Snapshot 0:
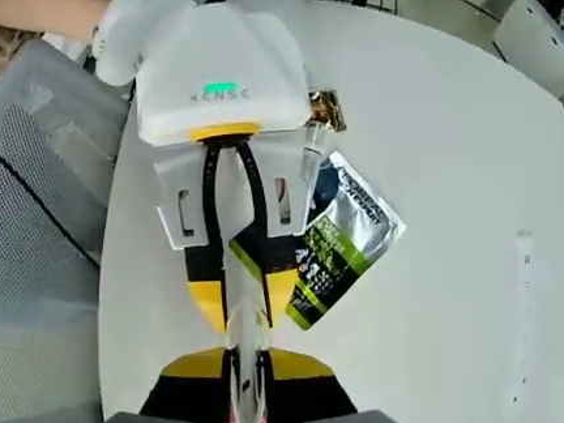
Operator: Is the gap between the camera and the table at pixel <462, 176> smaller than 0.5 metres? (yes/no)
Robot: Yes
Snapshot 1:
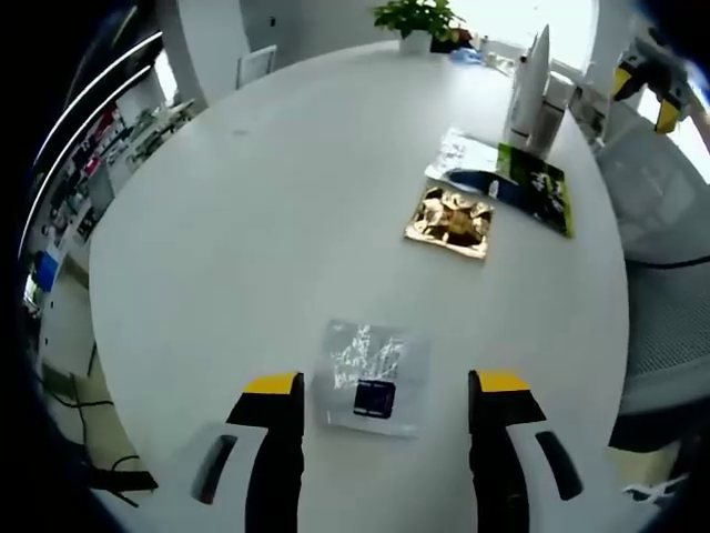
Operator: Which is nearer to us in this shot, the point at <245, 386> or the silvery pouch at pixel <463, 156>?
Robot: The point at <245, 386>
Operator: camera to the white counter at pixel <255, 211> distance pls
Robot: Roughly 0.202 metres
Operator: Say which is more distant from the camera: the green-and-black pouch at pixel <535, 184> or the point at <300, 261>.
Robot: The green-and-black pouch at pixel <535, 184>
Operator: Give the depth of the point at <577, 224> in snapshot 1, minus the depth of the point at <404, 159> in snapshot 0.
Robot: -0.143 metres
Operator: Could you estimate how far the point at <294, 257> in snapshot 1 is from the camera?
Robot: Roughly 0.173 metres
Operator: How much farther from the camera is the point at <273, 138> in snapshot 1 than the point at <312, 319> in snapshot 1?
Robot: Roughly 0.131 metres
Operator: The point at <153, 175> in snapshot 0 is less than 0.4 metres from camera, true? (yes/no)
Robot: Yes
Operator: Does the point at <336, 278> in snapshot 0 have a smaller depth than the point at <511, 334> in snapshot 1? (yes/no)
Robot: No
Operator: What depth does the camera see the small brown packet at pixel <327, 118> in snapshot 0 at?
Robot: Roughly 0.322 metres
